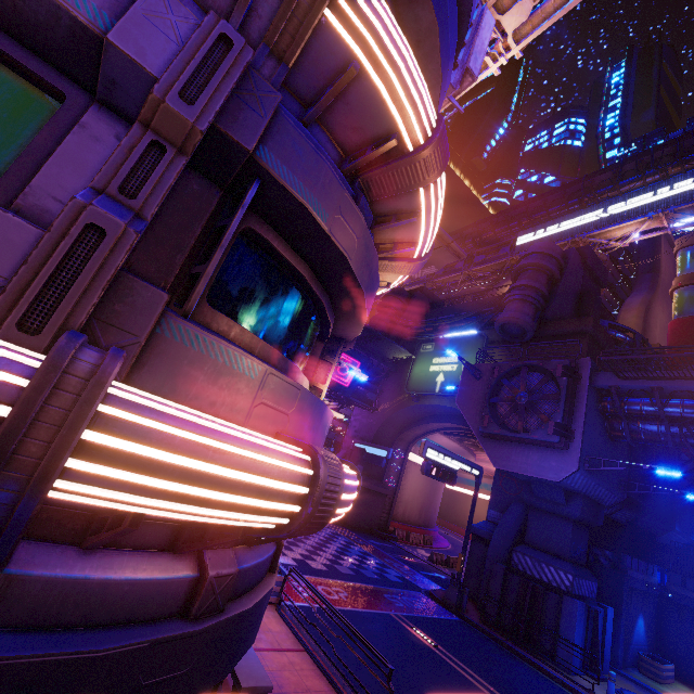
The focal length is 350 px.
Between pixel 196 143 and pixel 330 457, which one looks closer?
pixel 196 143

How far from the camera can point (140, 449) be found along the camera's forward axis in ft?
6.93

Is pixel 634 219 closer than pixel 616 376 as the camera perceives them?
No

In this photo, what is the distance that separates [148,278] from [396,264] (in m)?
4.66

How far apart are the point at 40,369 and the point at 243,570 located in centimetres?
316

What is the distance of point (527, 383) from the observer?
725 inches

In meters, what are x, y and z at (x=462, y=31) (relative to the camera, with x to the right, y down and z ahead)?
(2.71, -7.40, 8.16)

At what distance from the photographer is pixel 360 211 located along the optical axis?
14.6ft

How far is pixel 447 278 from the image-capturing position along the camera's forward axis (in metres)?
61.0

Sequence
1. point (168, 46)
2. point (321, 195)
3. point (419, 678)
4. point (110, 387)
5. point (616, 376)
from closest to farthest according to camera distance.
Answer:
point (110, 387), point (168, 46), point (321, 195), point (419, 678), point (616, 376)

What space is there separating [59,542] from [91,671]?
900 millimetres

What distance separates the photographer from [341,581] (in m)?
16.2

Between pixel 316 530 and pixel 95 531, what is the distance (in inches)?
72.1

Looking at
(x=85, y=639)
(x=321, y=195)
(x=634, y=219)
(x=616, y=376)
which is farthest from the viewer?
(x=634, y=219)

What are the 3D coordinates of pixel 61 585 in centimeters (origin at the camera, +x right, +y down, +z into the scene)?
(-206, 171, 250)

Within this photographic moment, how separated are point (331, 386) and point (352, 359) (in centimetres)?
328

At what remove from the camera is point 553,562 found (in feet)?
55.3

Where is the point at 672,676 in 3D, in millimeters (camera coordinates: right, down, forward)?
(16742, 16909, 17828)

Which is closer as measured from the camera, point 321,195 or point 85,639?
point 85,639

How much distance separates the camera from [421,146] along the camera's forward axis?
15.0ft

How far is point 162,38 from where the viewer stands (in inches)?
109

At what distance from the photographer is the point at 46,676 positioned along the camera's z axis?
7.37 ft

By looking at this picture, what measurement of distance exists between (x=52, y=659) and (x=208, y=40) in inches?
182
